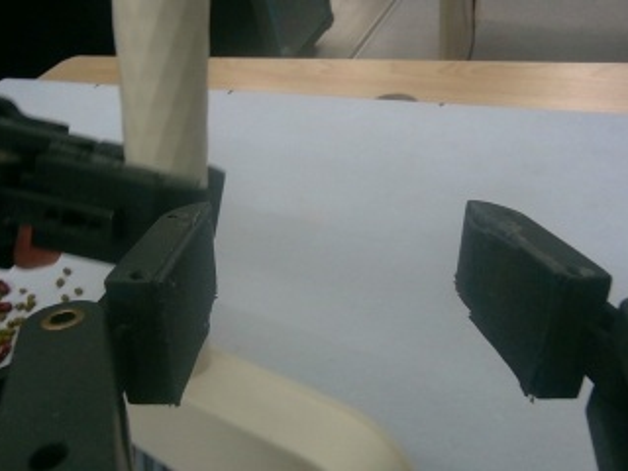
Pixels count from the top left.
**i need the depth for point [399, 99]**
Roughly 379 millimeters

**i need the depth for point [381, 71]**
Roughly 417 millimeters

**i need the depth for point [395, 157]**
Roughly 296 millimeters

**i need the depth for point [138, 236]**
Roughly 101 millimeters

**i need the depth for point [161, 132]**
Roughly 111 millimeters

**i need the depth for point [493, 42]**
Roughly 1649 millimeters

